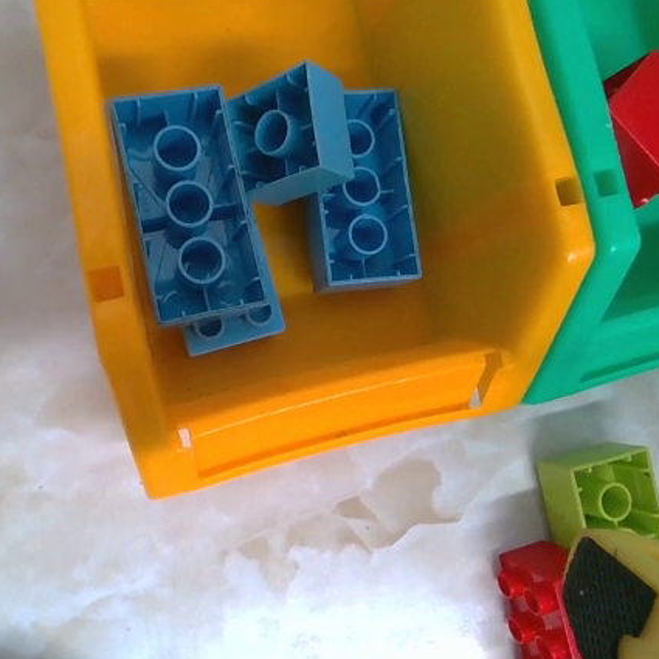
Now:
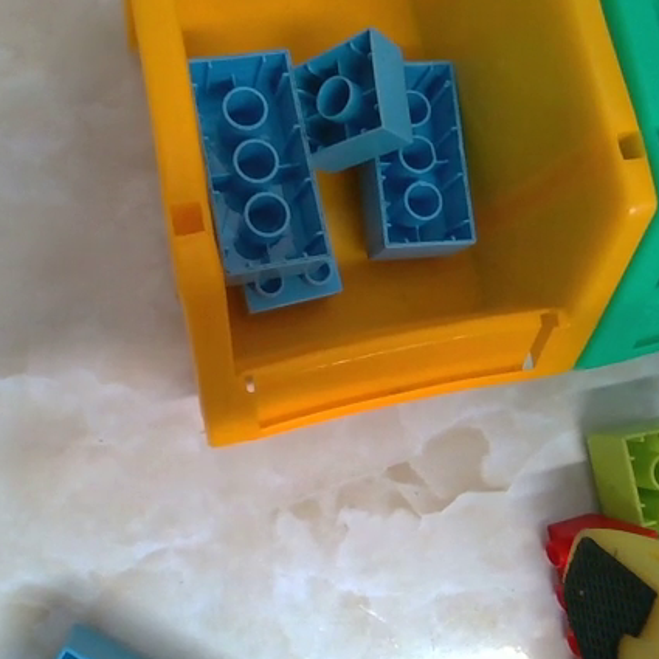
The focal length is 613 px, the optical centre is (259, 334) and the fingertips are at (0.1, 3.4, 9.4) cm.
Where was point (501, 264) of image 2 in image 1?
[448, 298]
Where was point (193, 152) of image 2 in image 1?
[110, 207]
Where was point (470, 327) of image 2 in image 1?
[415, 370]
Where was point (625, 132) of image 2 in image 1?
[563, 177]
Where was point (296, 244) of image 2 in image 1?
[235, 287]
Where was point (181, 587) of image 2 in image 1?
[129, 633]
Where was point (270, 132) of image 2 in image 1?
[204, 171]
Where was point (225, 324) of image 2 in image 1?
[151, 386]
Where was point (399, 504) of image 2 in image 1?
[350, 540]
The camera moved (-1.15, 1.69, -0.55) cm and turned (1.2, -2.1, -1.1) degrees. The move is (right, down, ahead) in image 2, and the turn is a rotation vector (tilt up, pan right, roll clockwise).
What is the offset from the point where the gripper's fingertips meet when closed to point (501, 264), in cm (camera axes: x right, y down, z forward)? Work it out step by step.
Match in image 1: (448, 298)
Lens distortion: small
With the camera's turn undone = (448, 298) rotated by (-1.2, 2.1, 1.1) degrees = (473, 314)
Parallax in y = 314 - 264 = 50 px
Pixels from centre = 314 - 334 = -20 px
Depth = (focal length × move down - pixels from centre × move ahead) / parallax = (613 × 1.69 - (-20) × (-0.55)) / 50 = (1035.97 - 11) / 50 = 1024.97 / 50 = 20.5 cm
Right of the camera = (x - centre x) × depth / focal length = (501 - 259) × 20.5 / 613 = 8.1 cm
Down from the camera = (y - centre y) × depth / focal length = (264 - 334) × 20.5 / 613 = -2.3 cm
From the fingertips = (right, down, depth) - fingertips = (8.1, -2.3, 20.5) - (0.1, 3.4, 9.4) = (8.0, -5.7, 11.1) cm
Would the fingertips close on that exact spot? no
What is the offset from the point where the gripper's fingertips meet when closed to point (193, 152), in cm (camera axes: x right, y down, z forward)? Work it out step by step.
Match in image 1: (110, 207)
Lens distortion: small
With the camera's turn undone = (110, 207) rotated by (-1.2, 2.1, 1.1) degrees = (136, 219)
Parallax in y = 219 - 152 = 67 px
Pixels from centre = 219 - 334 = -115 px
Depth = (focal length × move down - pixels from centre × move ahead) / parallax = (613 × 1.69 - (-115) × (-0.55)) / 67 = (1035.97 - 63.25) / 67 = 972.72 / 67 = 14.5 cm
Right of the camera = (x - centre x) × depth / focal length = (193 - 259) × 14.5 / 613 = -1.6 cm
Down from the camera = (y - centre y) × depth / focal length = (152 - 334) × 14.5 / 613 = -4.3 cm
From the fingertips = (right, down, depth) - fingertips = (-1.6, -4.3, 14.5) - (0.1, 3.4, 9.4) = (-1.7, -7.7, 5.1) cm
Would the fingertips close on that exact spot? no
